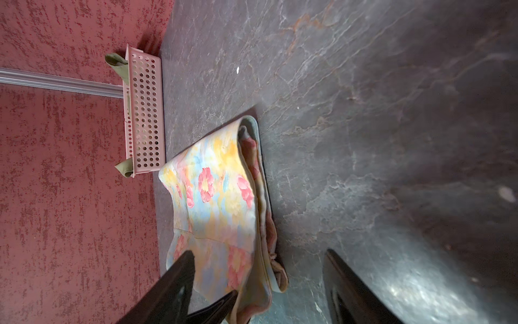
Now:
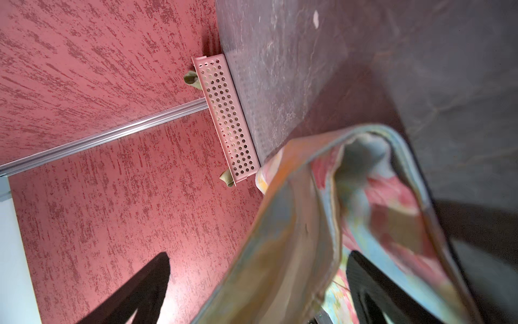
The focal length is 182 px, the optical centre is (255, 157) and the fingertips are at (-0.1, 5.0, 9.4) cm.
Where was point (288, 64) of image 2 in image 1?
[219, 85]
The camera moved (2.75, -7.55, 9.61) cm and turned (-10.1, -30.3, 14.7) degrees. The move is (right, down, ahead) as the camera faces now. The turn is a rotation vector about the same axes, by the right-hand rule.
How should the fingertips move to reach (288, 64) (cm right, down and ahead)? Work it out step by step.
Match in image 1: (219, 85)
Lens distortion: small, but non-square pixels can throw off triangulation
Depth by eye ≈ 15.1 cm
Right of the camera ≈ 2.7 cm
Down from the camera ≈ -7.2 cm
Offset = (right, down, depth) - fingertips = (2.7, -7.2, 15.1) - (-0.1, 5.0, 9.4) = (2.8, -12.2, 5.7) cm
Would closing now pinch that exact spot? no
